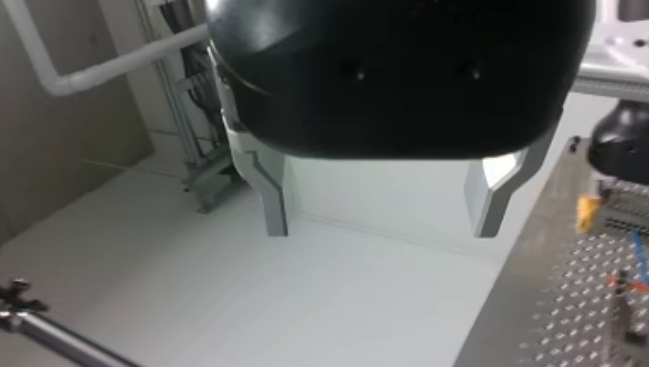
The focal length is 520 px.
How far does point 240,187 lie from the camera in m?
2.287

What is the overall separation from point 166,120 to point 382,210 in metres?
1.334

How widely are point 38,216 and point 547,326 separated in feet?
7.726

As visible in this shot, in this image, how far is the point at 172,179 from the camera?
2490 mm

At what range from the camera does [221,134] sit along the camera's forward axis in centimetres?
219.9

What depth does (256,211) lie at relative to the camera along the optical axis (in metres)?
2.096

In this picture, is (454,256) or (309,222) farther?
(309,222)

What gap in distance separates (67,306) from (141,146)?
3.621 feet

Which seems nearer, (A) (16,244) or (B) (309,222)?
(B) (309,222)

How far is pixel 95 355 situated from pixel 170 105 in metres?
1.501

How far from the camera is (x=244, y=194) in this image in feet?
7.321

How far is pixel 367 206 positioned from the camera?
1.795 meters

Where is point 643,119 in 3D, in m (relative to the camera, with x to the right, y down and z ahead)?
(0.183, -0.037, 0.296)

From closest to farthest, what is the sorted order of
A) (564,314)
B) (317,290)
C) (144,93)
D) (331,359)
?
(564,314) < (331,359) < (317,290) < (144,93)

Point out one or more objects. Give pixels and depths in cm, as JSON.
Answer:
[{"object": "connector", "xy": [631, 218], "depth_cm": 32.1}]

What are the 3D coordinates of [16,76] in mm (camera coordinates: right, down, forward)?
(-1245, -432, 2156)

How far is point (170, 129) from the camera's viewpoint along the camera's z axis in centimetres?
260.7

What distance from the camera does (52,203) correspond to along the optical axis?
2.372 metres
